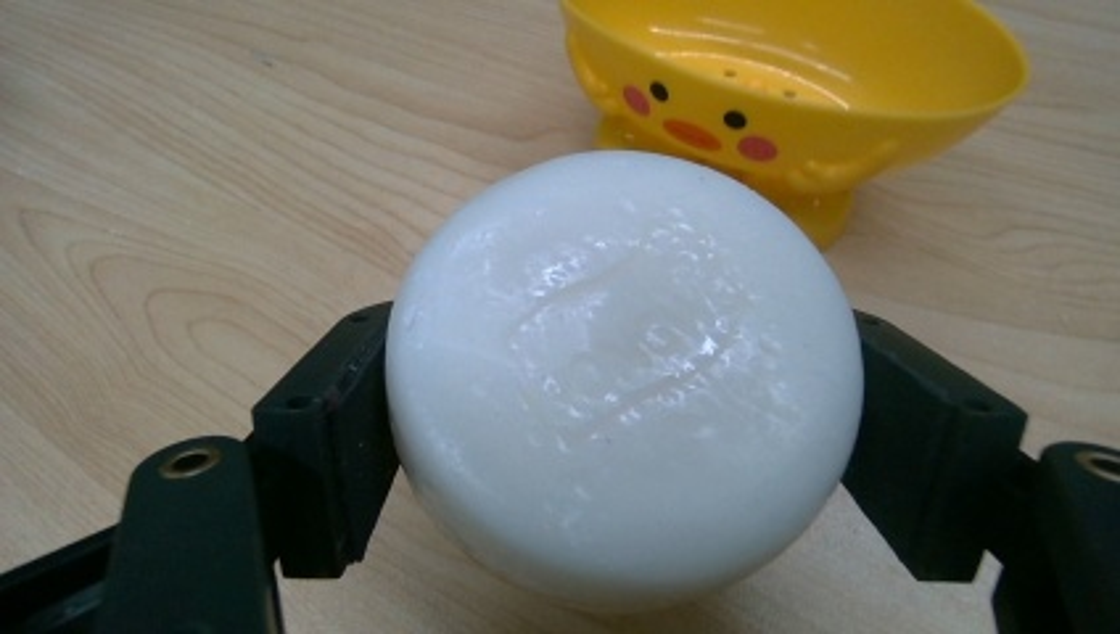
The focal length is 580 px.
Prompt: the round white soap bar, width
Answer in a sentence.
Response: In reality, the round white soap bar is 61mm wide.

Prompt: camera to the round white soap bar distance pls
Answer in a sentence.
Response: The camera sees the round white soap bar at a depth of 72mm.

